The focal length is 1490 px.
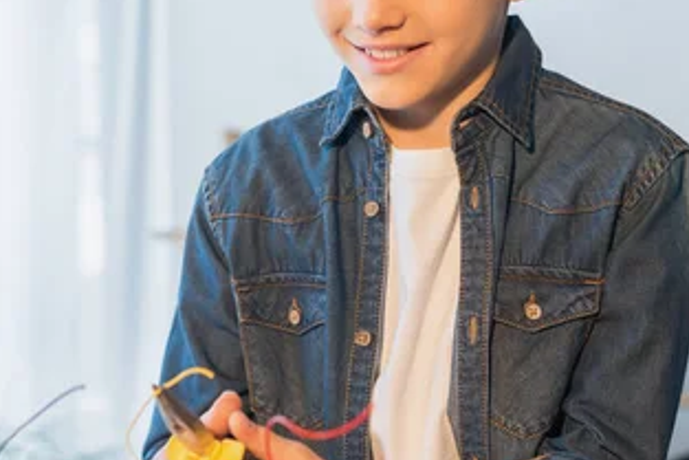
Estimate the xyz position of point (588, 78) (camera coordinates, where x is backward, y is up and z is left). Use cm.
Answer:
(-377, 39, -62)

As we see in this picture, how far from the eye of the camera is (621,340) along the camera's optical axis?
1209 mm

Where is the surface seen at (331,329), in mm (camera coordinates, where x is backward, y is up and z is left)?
(-1326, -88, 12)

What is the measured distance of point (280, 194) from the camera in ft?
4.55

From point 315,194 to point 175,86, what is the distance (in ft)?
9.75

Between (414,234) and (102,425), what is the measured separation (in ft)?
8.99

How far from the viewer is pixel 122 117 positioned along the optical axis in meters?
4.07

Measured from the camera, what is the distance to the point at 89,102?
4.01 meters

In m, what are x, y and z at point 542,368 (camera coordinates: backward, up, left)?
(-1.25, -0.12, -0.17)

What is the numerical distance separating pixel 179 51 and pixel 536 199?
10.2 feet

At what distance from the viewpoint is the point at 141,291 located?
4.09 m

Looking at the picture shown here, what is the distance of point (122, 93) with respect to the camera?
13.4 feet

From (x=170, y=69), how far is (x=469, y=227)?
10.1 ft

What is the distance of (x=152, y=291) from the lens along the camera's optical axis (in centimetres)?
417

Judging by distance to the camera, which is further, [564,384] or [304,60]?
[304,60]

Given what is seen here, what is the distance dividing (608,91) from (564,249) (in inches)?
101

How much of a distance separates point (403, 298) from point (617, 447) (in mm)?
259

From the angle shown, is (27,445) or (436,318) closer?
(436,318)

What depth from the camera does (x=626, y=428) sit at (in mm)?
1173

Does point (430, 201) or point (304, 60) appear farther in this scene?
point (304, 60)

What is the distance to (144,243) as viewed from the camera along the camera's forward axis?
4117 mm
